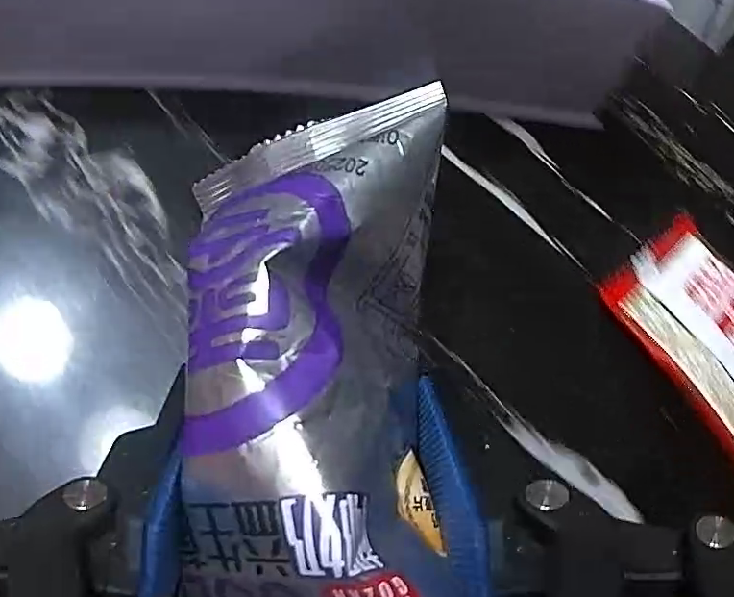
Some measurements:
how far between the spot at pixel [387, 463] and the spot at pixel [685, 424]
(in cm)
11.7 cm
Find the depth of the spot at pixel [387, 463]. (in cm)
8.9 cm
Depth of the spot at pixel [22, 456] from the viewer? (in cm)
11.2 cm
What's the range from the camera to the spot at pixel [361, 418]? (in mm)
88 mm
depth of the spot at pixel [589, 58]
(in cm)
17.4 cm
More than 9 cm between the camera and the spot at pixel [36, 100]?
yep
